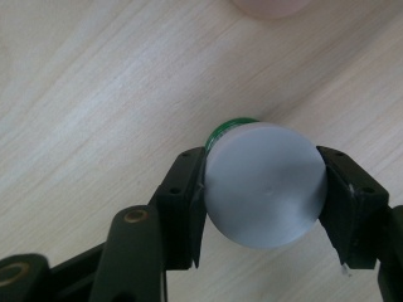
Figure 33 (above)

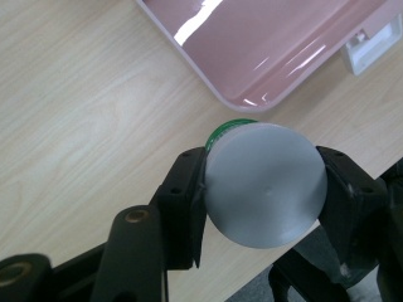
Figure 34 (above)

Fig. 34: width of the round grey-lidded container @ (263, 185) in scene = 41 mm
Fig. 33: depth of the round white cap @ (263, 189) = 87 mm
